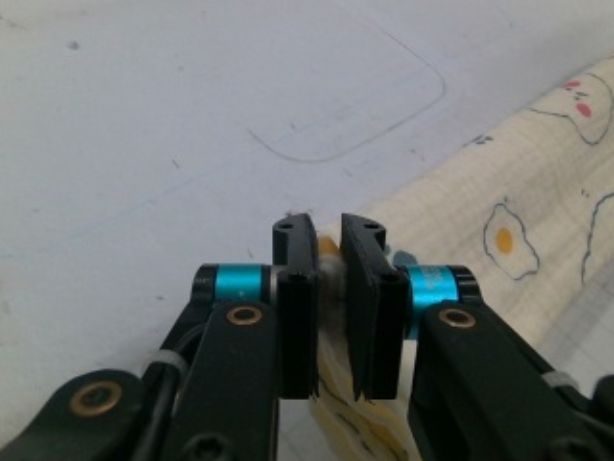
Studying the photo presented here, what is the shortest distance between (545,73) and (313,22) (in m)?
0.173

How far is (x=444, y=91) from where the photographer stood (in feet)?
0.875

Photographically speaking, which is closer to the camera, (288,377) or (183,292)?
(288,377)

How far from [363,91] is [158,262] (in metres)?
0.160

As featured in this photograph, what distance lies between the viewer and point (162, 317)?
14.5cm

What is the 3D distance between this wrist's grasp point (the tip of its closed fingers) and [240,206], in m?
0.076

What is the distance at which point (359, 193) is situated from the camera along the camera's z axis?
0.200 m

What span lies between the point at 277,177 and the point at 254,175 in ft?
0.035

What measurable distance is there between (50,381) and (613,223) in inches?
9.55

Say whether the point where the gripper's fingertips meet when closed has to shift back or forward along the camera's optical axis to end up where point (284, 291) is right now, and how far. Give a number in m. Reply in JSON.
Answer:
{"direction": "back", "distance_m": 0.036}

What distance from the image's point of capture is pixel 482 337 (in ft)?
0.218

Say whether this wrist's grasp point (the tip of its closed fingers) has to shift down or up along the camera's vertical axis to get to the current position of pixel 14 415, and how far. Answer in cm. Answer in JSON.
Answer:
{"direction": "down", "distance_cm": 4.7}

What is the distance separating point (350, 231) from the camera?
0.099 metres

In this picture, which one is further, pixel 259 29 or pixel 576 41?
pixel 576 41

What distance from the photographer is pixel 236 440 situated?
1.82 inches

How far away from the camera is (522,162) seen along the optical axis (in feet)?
0.587

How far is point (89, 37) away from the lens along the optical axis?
0.732ft

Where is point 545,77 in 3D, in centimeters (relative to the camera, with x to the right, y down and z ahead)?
(17.1, -11.0, 30.7)

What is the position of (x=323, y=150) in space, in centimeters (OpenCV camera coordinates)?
(0.8, -4.0, 21.1)

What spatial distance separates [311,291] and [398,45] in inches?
10.20

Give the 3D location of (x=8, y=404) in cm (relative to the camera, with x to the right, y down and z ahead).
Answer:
(-8.9, 5.2, 11.9)

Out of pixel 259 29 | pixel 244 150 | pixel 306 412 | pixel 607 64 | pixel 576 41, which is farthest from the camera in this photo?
pixel 576 41

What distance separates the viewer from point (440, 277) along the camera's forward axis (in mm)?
83

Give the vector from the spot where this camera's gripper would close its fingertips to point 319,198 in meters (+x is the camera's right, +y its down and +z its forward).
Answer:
(0.002, -0.022, 0.079)

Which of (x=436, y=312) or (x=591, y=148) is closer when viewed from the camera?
(x=436, y=312)

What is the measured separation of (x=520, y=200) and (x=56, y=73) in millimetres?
226

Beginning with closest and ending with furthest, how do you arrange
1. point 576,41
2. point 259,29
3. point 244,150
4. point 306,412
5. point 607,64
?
point 306,412
point 244,150
point 607,64
point 259,29
point 576,41
